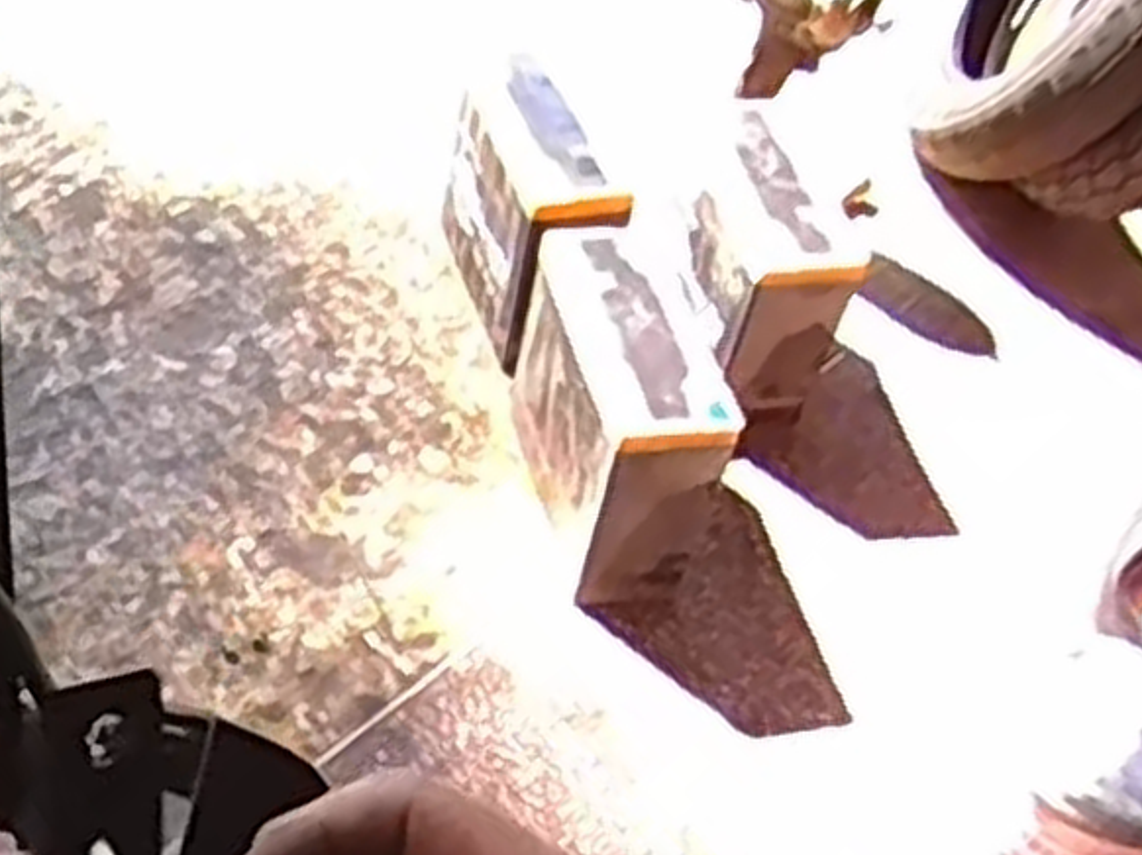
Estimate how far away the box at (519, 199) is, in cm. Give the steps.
Endpoints: (513, 52), (513, 374)
Physical size: about 23.8 cm
Size in the image = 374 - 52 = 322 px
Focal length: about 1540 px
Depth = focal length * physical size / size in the image = 1540 * 23.8 / 322 = 113.8 cm
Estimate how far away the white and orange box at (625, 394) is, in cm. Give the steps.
Endpoints: (558, 231), (676, 559)
Physical size: about 22.8 cm
Size in the image = sqrt((676 - 558)^2 + (559 - 231)^2) = 349 px
Depth = focal length * physical size / size in the image = 1540 * 22.8 / 349 = 100.6 cm
